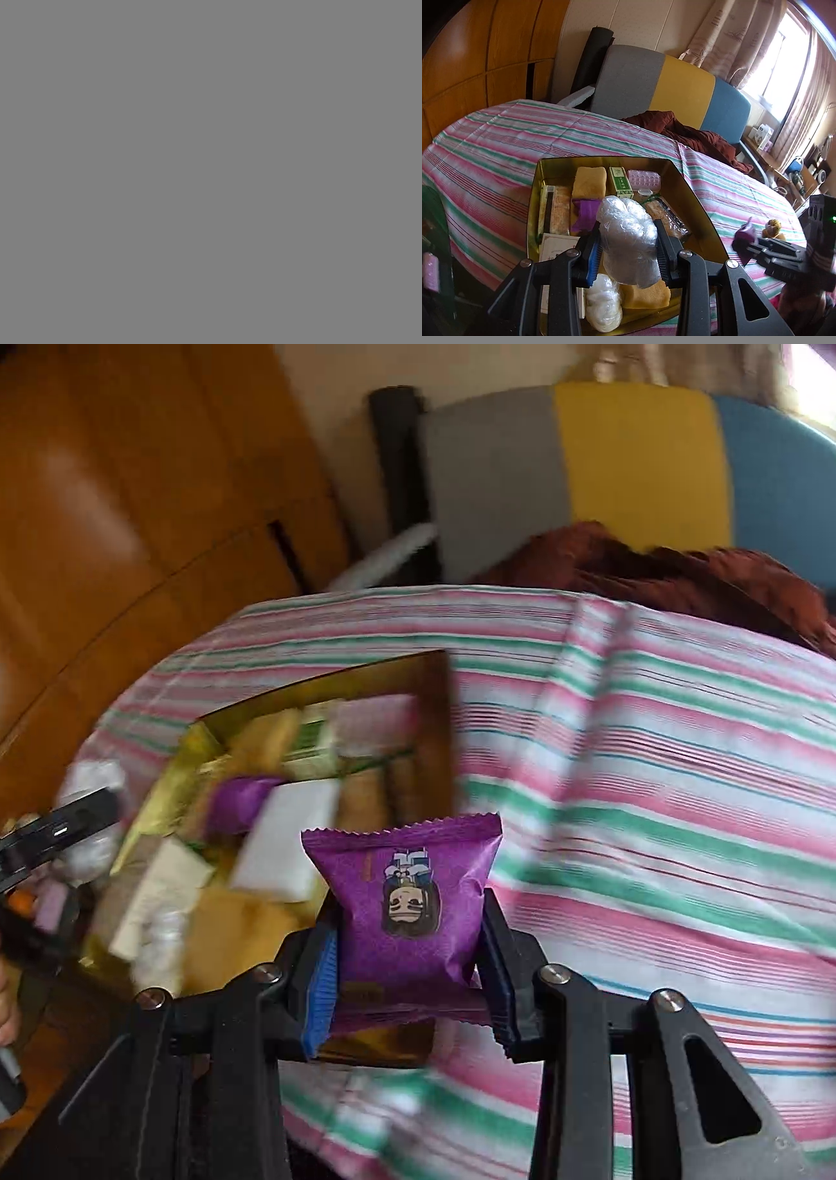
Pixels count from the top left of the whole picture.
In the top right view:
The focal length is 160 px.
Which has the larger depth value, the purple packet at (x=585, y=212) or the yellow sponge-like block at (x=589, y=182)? yellow sponge-like block
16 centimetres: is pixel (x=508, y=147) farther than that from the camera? yes
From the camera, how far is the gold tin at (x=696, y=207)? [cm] 27.8
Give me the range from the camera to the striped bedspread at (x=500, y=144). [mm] 319
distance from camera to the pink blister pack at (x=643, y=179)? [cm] 30.8
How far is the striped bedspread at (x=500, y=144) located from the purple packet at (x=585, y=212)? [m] 0.332
